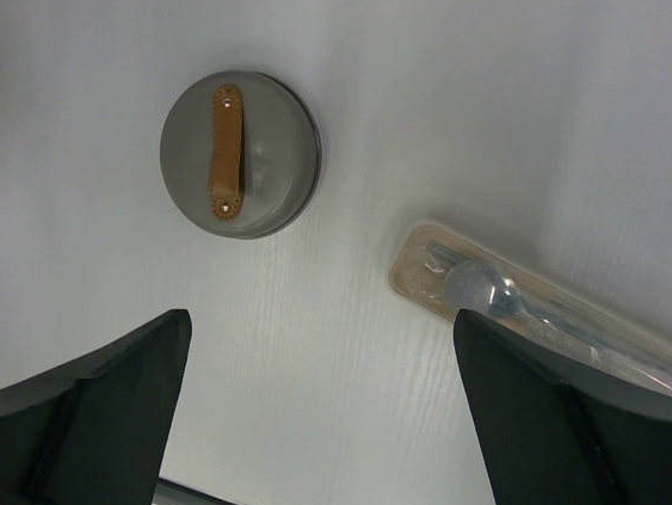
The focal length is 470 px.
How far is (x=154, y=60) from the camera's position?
1.057 ft

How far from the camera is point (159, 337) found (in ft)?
0.399

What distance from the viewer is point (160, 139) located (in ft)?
1.003

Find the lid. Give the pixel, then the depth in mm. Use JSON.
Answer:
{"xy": [240, 152], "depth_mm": 283}

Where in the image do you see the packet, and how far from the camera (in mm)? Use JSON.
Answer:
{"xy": [536, 306], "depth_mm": 272}

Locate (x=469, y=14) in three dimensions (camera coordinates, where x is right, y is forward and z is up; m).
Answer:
(0.077, 0.271, 0.137)

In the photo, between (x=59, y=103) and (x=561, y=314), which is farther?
(x=59, y=103)

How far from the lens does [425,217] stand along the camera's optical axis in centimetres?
29.3

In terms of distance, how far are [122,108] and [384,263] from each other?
218mm

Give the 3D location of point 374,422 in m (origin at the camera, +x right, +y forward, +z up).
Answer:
(0.026, 0.320, -0.117)

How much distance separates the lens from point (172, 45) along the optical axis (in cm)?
31.7

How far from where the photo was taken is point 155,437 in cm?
11.8

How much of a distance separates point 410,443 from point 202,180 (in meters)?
0.223

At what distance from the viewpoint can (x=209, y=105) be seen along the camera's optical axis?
0.291m

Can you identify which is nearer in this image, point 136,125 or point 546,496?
point 546,496

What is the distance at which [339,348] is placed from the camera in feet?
1.044

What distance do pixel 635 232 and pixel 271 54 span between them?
0.799 feet

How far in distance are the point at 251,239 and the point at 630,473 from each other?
276mm

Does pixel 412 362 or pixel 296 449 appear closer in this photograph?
pixel 412 362
